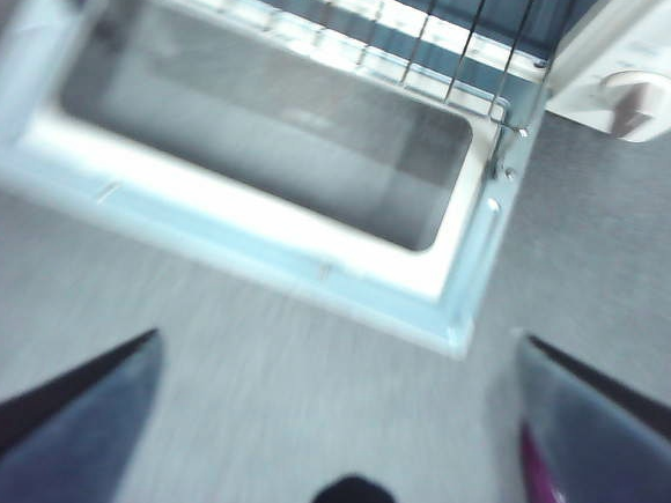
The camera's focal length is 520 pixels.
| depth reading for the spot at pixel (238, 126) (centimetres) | 33.2 |
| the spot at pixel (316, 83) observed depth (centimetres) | 33.6 |
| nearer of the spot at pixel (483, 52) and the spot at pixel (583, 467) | spot at pixel (583, 467) |
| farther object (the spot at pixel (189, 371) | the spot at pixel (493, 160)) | spot at pixel (493, 160) |
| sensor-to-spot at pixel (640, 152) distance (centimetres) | 34.2 |
